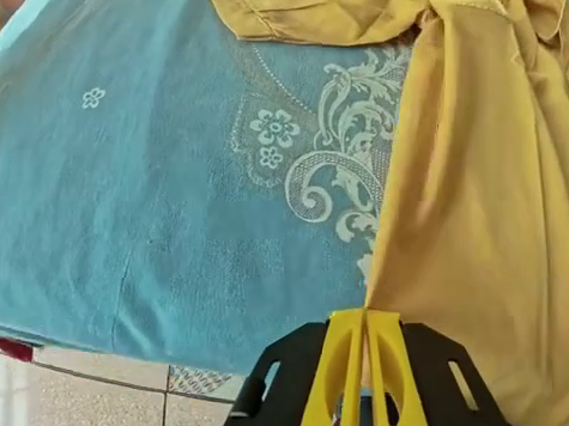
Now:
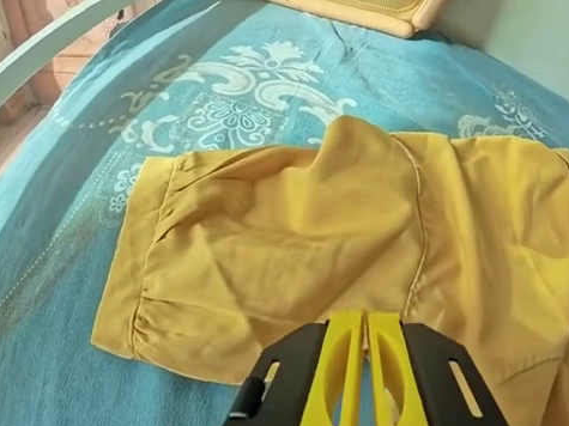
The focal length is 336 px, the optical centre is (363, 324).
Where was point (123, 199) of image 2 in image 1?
out of view
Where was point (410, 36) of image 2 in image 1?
out of view
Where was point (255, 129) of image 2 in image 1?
out of view
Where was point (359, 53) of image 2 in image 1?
out of view
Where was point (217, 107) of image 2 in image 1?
out of view
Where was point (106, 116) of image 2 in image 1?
out of view
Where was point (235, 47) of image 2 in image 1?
out of view
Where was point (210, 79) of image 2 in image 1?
out of view
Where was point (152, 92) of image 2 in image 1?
out of view
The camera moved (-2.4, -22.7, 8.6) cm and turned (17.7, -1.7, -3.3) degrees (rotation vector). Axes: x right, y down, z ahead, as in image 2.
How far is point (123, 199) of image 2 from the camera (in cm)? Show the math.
In image 1: out of view, so can't triangulate
Depth by eye ≈ 22.7 cm
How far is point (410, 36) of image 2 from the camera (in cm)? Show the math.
In image 1: out of view, so can't triangulate
Depth by eye ≈ 42.6 cm
